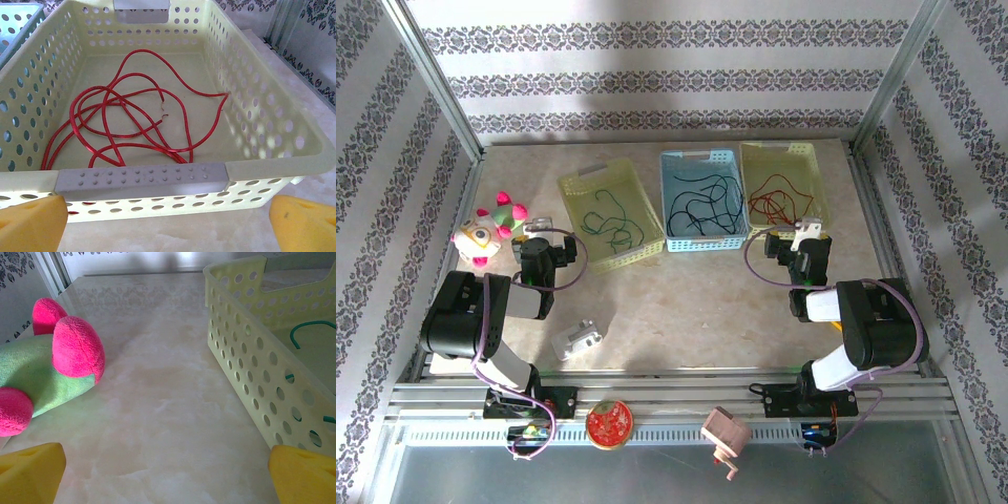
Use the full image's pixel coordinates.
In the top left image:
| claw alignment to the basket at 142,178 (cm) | left by 1.4, up by 0.4 |
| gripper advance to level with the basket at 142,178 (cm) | 1.5 |
